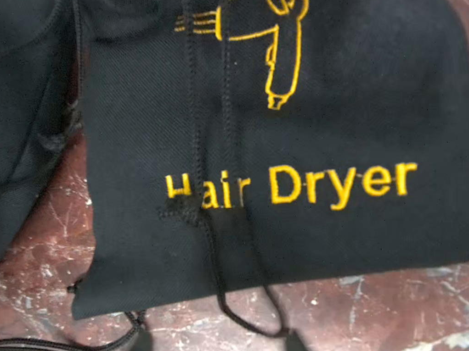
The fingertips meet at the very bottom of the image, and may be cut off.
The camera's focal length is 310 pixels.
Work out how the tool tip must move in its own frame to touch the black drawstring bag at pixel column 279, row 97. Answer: right 2.6 centimetres, then up 5.5 centimetres, then forward 6.7 centimetres
